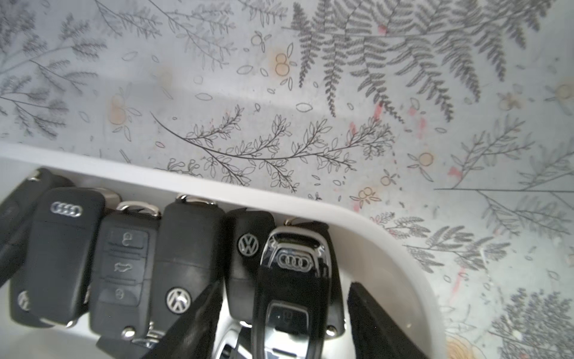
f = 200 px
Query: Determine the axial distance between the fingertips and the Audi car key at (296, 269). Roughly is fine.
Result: 1 centimeter
